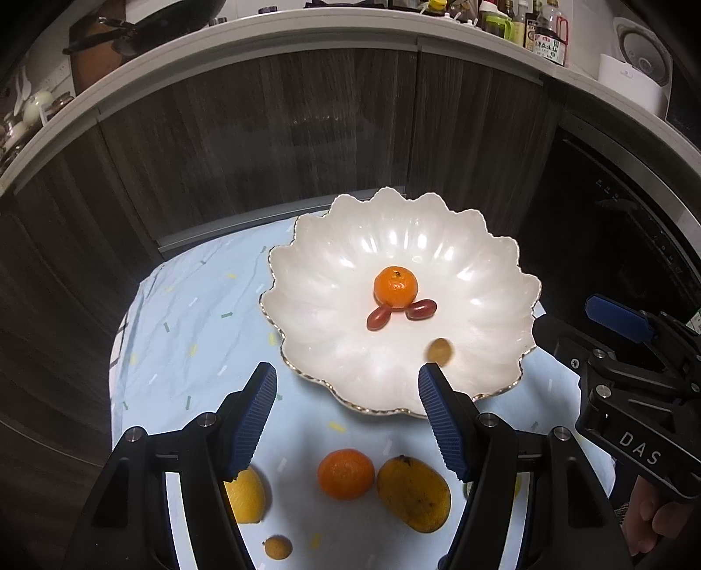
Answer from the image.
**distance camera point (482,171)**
558 mm

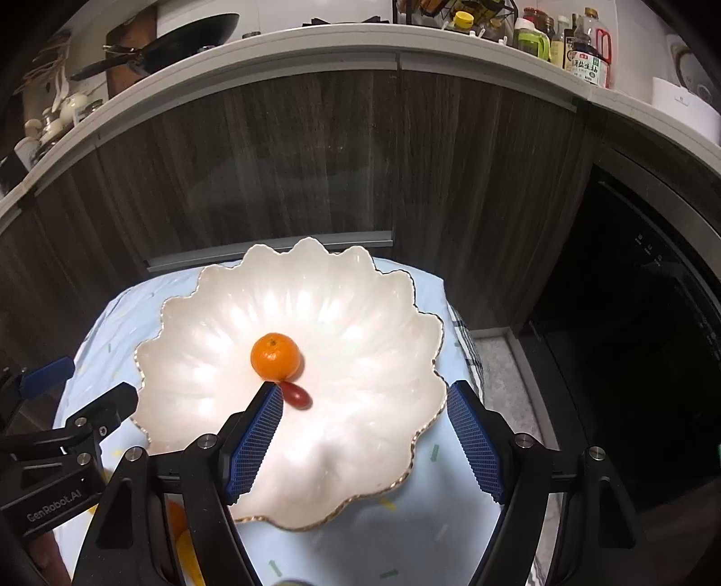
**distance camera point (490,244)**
557 mm

